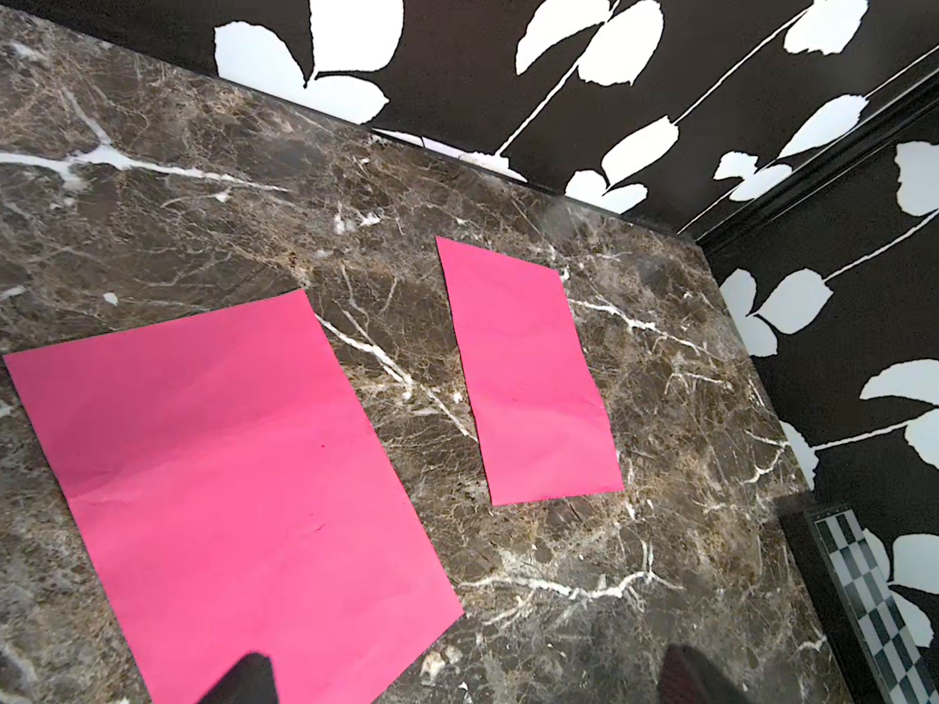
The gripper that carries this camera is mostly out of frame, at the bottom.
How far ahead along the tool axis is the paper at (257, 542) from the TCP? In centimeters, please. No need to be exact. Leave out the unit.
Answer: 13
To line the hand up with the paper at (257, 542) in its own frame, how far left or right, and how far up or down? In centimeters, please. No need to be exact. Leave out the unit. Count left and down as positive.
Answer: (+10, +9)
